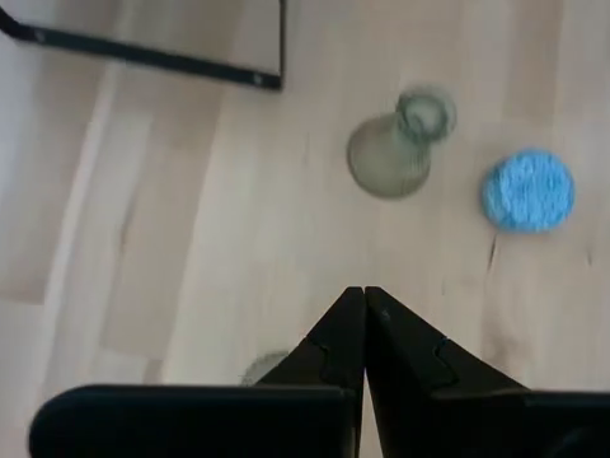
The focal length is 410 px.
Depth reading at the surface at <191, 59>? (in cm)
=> 33.4 cm
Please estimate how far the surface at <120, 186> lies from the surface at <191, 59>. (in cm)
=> 11.6 cm
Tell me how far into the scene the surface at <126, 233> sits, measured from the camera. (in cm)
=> 31.2 cm
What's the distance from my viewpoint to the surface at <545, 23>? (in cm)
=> 36.5 cm
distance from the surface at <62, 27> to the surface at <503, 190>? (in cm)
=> 36.4 cm
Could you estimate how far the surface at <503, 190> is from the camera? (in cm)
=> 30.0 cm
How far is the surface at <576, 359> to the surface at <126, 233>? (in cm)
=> 37.0 cm
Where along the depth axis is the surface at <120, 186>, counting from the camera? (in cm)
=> 31.7 cm
